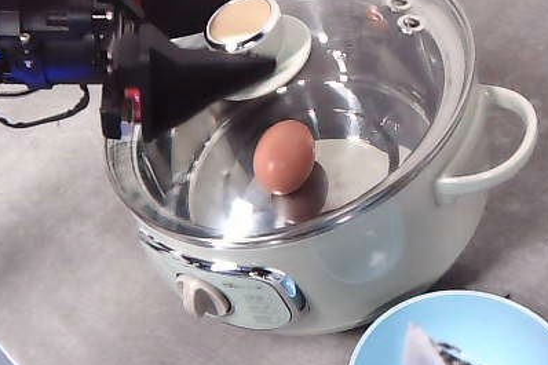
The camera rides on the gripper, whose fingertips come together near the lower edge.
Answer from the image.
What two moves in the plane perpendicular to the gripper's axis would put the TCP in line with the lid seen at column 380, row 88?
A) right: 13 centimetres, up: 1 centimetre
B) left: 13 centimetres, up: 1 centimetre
A)
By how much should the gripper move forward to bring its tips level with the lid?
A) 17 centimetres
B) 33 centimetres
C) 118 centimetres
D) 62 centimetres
B)
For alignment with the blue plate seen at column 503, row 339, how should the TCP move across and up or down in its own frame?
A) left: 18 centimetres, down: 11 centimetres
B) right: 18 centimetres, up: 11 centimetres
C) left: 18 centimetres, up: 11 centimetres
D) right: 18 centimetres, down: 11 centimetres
D)
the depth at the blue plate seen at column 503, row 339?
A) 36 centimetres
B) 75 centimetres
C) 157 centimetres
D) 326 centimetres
A)
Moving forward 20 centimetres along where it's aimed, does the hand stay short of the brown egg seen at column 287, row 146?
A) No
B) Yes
B)
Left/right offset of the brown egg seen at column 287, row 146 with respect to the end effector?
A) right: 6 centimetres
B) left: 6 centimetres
A)
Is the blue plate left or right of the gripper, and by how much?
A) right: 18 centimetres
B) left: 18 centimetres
A)
